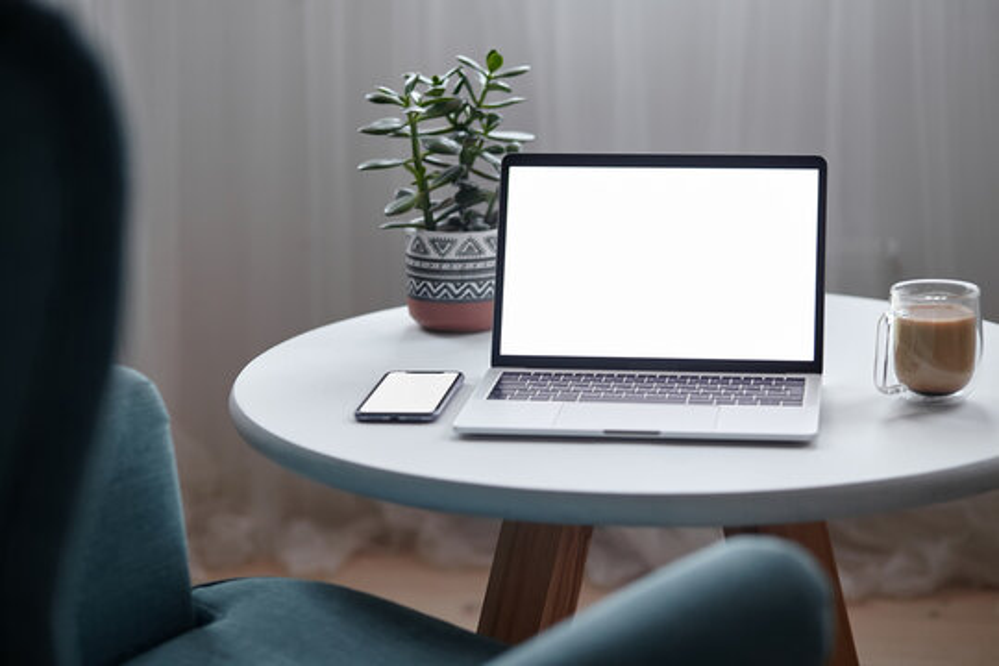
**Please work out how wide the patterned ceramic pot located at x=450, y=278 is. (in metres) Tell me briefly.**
0.10 m, roughly.

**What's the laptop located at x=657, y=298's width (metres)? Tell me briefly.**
That'd be about 0.31 m.

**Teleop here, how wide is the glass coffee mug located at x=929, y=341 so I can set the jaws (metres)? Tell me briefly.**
I'd estimate 0.09 m.

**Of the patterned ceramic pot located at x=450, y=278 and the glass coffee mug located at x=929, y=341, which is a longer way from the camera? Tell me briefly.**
I think the patterned ceramic pot.

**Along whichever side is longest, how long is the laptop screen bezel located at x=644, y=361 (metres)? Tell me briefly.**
Around 0.29 m, longest side.

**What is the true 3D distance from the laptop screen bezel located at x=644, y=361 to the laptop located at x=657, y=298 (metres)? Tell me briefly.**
They're about 0.07 m apart.

